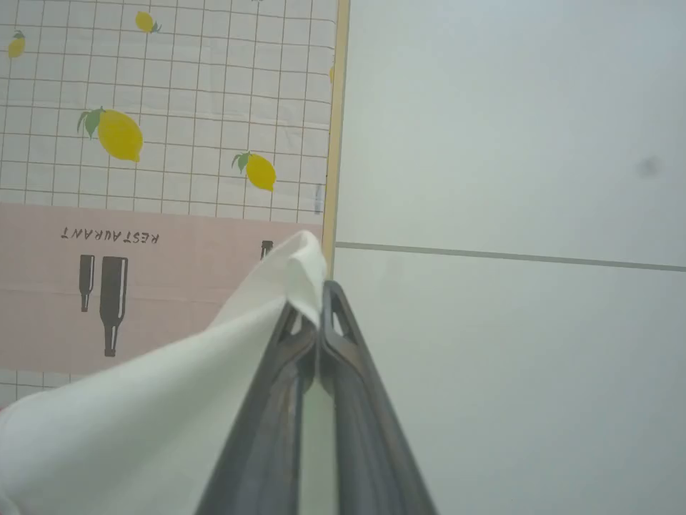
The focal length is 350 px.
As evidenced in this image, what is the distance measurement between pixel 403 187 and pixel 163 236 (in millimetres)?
493

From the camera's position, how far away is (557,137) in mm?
822

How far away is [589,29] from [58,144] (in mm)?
1122

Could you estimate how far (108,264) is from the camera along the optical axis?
0.537m

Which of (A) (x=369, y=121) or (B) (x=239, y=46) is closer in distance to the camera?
(B) (x=239, y=46)

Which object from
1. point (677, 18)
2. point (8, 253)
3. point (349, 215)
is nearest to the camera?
point (8, 253)

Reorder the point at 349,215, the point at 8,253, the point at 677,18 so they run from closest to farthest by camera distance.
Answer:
the point at 8,253 → the point at 349,215 → the point at 677,18

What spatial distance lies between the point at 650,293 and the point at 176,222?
3.391ft

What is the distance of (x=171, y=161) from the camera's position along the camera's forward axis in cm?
55.0

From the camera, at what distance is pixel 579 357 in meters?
0.835

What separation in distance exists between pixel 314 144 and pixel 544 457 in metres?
0.845

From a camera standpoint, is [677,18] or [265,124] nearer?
[265,124]

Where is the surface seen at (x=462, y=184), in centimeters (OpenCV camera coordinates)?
(25.7, -15.9, 79.2)

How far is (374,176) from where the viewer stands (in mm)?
762

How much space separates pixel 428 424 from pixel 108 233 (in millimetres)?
741

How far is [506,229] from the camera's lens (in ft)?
2.652

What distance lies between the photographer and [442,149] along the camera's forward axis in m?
0.784

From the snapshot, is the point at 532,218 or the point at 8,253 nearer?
the point at 8,253

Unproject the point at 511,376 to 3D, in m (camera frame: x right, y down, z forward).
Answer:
(0.368, 0.263, 0.813)

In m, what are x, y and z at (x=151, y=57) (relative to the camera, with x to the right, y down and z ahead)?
(-0.316, -0.332, 0.543)

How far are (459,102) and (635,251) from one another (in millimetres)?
529

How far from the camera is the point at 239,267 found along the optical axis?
0.567 metres

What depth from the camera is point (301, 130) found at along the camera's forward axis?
581 millimetres
